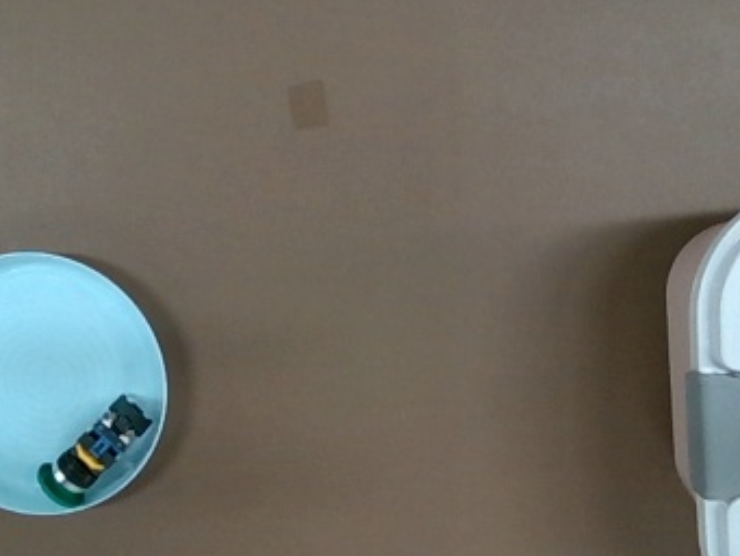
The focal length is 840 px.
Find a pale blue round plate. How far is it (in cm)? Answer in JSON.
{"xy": [29, 342], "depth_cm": 59.0}
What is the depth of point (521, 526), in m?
0.588
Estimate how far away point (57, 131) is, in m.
0.572
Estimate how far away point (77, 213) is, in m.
0.579
